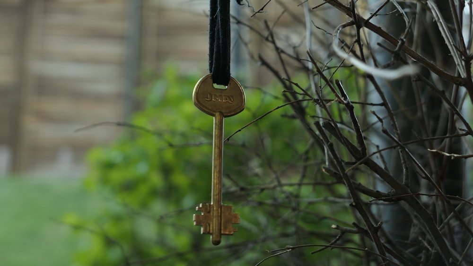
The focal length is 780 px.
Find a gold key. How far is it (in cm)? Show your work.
Position in the image: (218, 109)
Opposite edges: (211, 75), (216, 244)
Apparent size = √((216 − 211)² + (244 − 75)²) = 169 px
Real size ≈ 9.0 cm
Distance from the camera = focal length × real size ÷ apparent size = 780 × 9.0 ÷ 169 = 41.5 cm
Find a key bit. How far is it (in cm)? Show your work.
Position in the image: (204, 218)
Opposite edges: (202, 203), (205, 233)
Apparent size = √((205 − 202)² + (233 − 203)²) = 30 px
Real size ≈ 1.6 cm
Distance from the camera = focal length × real size ÷ apparent size = 780 × 1.6 ÷ 30 = 41.6 cm
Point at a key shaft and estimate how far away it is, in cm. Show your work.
Position in the image: (217, 176)
Opposite edges: (216, 244), (219, 111)
Apparent size = √((219 − 216)² + (244 − 111)²) = 133 px
Real size ≈ 7.0 cm
Distance from the camera = focal length × real size ÷ apparent size = 780 × 7.0 ÷ 133 = 41.1 cm
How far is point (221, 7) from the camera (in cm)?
41.4
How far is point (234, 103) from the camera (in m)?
0.426
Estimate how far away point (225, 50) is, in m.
0.416
